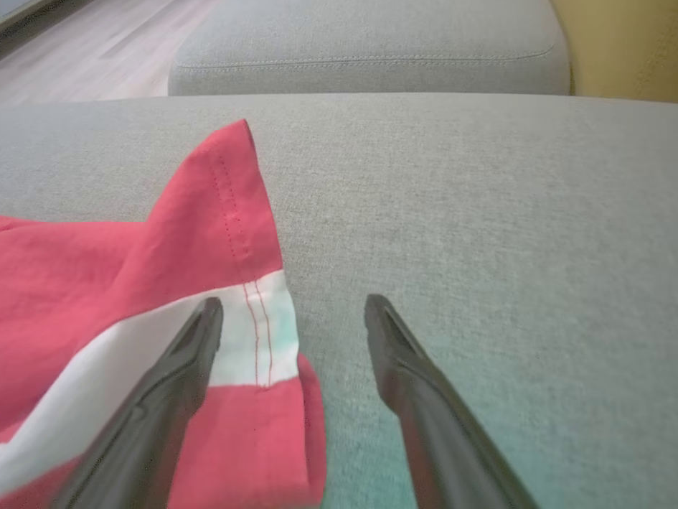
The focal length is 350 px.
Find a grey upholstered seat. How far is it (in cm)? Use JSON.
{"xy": [510, 207], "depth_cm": 18.7}
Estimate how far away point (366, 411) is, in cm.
13.9
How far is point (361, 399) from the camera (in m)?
0.142
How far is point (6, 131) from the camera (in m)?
0.379
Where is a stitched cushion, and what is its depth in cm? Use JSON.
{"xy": [367, 57], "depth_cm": 43.2}
